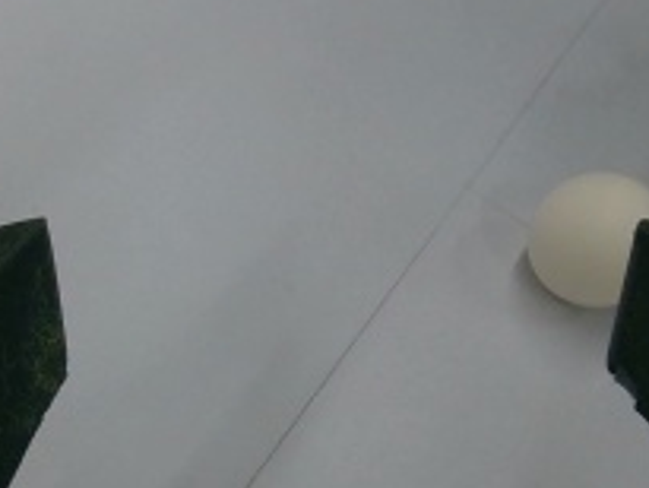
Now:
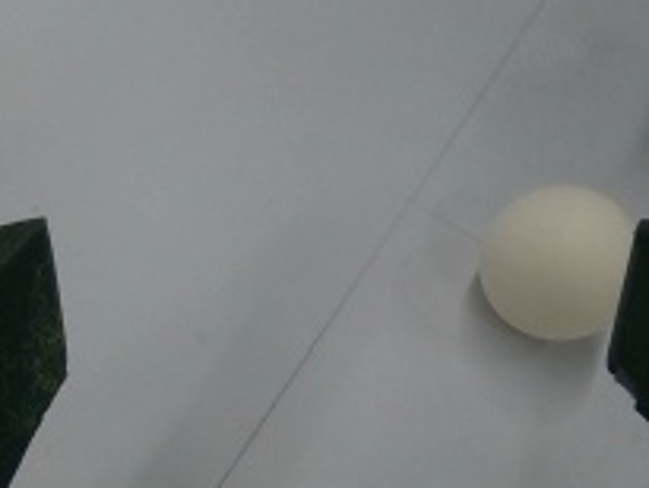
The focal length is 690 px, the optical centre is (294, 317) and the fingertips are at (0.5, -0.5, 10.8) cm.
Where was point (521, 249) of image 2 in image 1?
[565, 226]
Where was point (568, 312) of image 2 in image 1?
[606, 281]
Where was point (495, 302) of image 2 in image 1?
[541, 274]
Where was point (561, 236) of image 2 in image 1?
[602, 214]
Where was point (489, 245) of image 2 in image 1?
[535, 225]
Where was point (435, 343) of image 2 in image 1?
[487, 309]
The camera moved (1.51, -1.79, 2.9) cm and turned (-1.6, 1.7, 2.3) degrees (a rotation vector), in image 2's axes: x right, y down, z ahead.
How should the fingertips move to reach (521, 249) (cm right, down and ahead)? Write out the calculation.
Match in image 1: (565, 226)
Lens distortion: small
With the camera's turn undone = (565, 226) rotated by (1.6, -1.7, -2.3) degrees = (539, 197)
Disparity in y = 197 − 249 = -52 px
Pixels from centre = 197 − 317 = -120 px
Depth = (focal length × move down − pixels from centre × move ahead) / disparity = (690 × (-1.79) − (-120) × 2.9) / (-52) = (-1235.1 − (-348)) / (-52) = -887.1 / (-52) = 17.1 cm
Right of the camera = (x − centre x) × depth / focal length = (521 − 294) × 17.1 / 690 = 5.6 cm
Down from the camera = (y − centre y) × depth / focal length = (249 − 317) × 17.1 / 690 = -1.7 cm
Offset = (right, down, depth) − fingertips = (5.6, -1.7, 17.1) − (0.5, -0.5, 10.8) = (5.1, -1.2, 6.3) cm
Is that point where the fingertips would close? no
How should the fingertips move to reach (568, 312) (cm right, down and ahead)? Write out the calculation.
Match in image 1: (606, 281)
Lens distortion: small
With the camera's turn undone = (606, 281) rotated by (1.6, -1.7, -2.3) degrees = (580, 250)
Disparity in y = 250 − 312 = -62 px
Pixels from centre = 250 − 317 = -67 px
Depth = (focal length × move down − pixels from centre × move ahead) / disparity = (690 × (-1.79) − (-67) × 2.9) / (-62) = (-1235.1 − (-194.3)) / (-62) = -1040.8 / (-62) = 16.8 cm
Right of the camera = (x − centre x) × depth / focal length = (568 − 294) × 16.8 / 690 = 6.7 cm
Down from the camera = (y − centre y) × depth / focal length = (312 − 317) × 16.8 / 690 = -0.1 cm
Offset = (right, down, depth) − fingertips = (6.7, -0.1, 16.8) − (0.5, -0.5, 10.8) = (6.2, 0.4, 6.0) cm
Is that point where the fingertips would close? no
